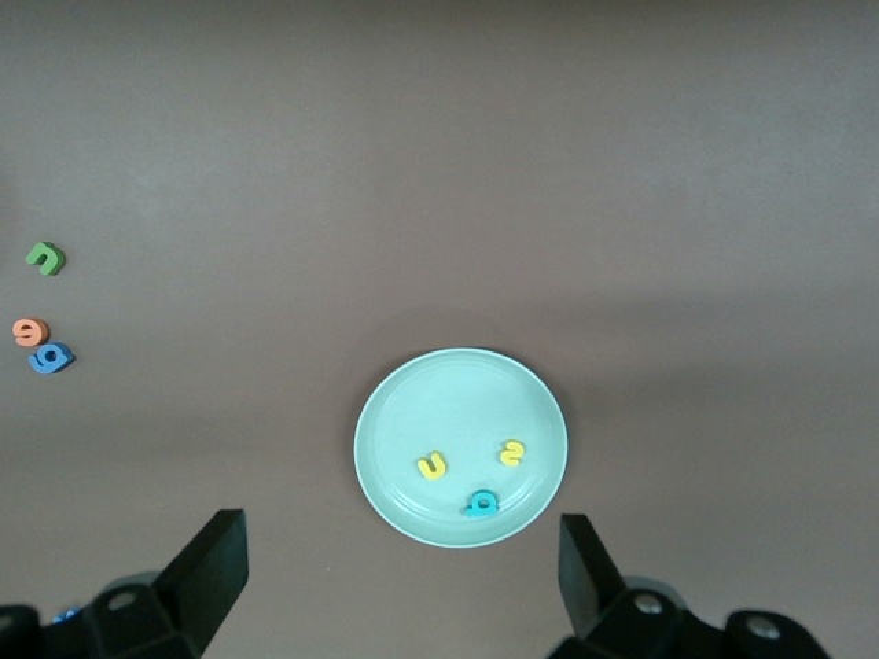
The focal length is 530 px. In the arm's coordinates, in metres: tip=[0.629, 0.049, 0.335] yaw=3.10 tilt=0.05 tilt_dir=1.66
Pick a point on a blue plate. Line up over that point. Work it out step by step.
Blue plate: pixel (462, 435)
Going straight down, the gripper lands at: (425, 338)
Error right in the picture ~ 0.033 m
Error up in the picture ~ -0.095 m
Picture right, in the arm's axes = (cos(yaw), sin(yaw)) = (cos(3.10), sin(3.10)) = (-0.999, 0.042)
Picture up, in the arm's axes = (-sin(yaw), cos(yaw)) = (-0.042, -0.999)
Move = error right * picture right + error up * picture up = 0.033 * (-0.999, 0.042) + (-0.095) * (-0.042, -0.999) = (-0.029, 0.096) m
Goal = tip + move = (0.629, 0.049) + (-0.029, 0.096) = (0.600, 0.145) m
Distance to move = sqrt((-0.029)**2 + 0.096**2) = 0.100 m
Already lined up (within 0.02 m)? 0.100 >= 0.02, so no
